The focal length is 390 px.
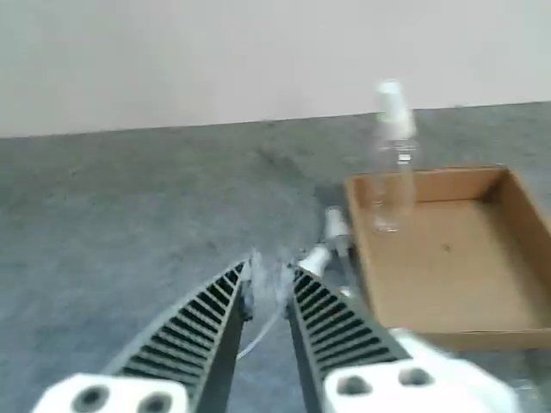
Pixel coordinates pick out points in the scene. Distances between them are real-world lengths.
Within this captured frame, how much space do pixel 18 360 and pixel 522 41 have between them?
1.938 ft

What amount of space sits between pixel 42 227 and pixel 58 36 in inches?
8.13

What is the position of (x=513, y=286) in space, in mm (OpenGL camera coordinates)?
(194, -66, -317)

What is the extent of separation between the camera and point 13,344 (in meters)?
0.330

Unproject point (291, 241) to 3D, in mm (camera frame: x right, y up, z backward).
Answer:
(16, -33, -369)

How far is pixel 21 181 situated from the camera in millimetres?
462

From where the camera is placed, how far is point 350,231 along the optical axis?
346mm

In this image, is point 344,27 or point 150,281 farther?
point 344,27

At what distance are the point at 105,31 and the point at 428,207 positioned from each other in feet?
1.253

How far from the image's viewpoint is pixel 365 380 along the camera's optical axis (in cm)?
7.6

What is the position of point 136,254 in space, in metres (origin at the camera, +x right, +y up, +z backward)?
(-0.134, -0.047, -0.378)

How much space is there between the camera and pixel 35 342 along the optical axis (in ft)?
1.081

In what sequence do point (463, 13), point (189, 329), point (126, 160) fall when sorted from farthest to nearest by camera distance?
point (126, 160) > point (463, 13) > point (189, 329)

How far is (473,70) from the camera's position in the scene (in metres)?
0.458

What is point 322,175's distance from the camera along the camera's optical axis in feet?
1.376

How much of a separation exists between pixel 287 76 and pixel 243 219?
0.612ft

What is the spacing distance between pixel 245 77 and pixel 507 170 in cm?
29.3

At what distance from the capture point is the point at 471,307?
30.9cm

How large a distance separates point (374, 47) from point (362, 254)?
255 mm

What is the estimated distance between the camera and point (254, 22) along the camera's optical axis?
416mm

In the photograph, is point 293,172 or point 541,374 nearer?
point 541,374

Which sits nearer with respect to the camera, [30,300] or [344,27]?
[30,300]

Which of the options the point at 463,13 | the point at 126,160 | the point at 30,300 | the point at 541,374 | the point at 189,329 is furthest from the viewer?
the point at 126,160
